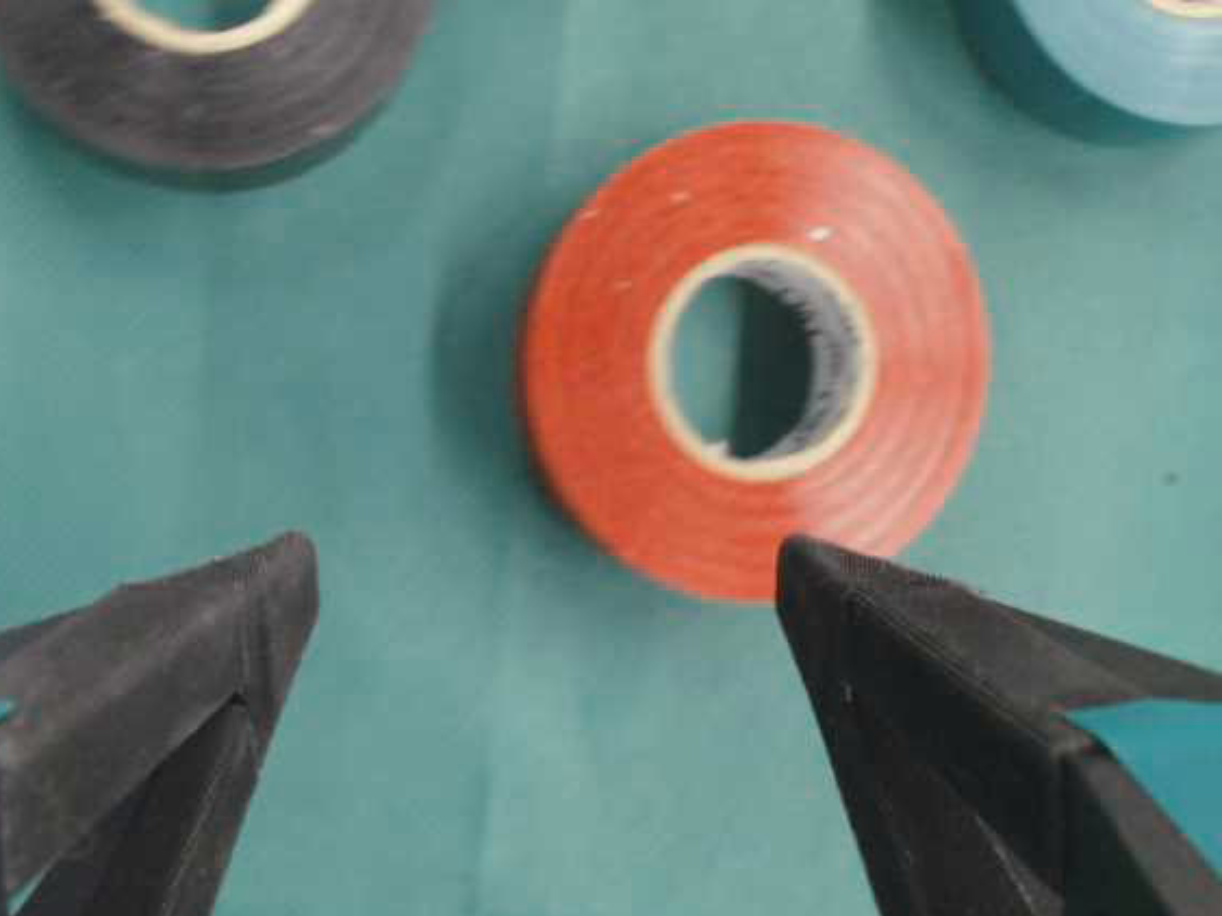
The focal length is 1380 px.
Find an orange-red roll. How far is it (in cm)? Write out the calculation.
Location: (795, 207)
Opposite edges: (534, 442), (974, 272)
Span in the image = √((974 − 534)² + (442 − 272)²) = 472 px
Real span ≈ 7.6 cm
Distance from the camera = focal length × real span ÷ span in the image = 1380 × 7.6 ÷ 472 = 22.2 cm
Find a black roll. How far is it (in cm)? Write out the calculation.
Location: (274, 87)
Opposite edges: (16, 85), (393, 85)
Span in the image = 393 − 16 = 377 px
Real span ≈ 5.3 cm
Distance from the camera = focal length × real span ÷ span in the image = 1380 × 5.3 ÷ 377 = 19.4 cm
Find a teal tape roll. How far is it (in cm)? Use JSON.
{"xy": [1147, 55], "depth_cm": 22.6}
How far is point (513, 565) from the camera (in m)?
0.23
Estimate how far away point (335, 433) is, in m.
0.22
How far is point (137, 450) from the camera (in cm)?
21.5
